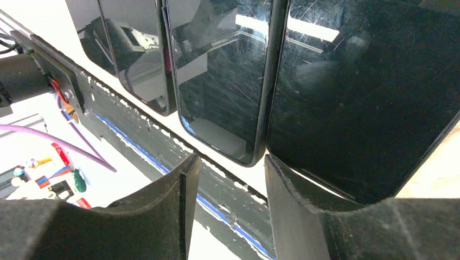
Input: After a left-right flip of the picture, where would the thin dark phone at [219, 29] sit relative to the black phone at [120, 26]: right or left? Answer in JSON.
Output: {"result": "left"}
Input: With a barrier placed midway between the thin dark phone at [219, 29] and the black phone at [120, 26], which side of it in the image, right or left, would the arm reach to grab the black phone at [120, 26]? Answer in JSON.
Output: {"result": "left"}
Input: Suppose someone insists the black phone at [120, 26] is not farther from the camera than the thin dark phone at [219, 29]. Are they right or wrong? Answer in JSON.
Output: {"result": "wrong"}
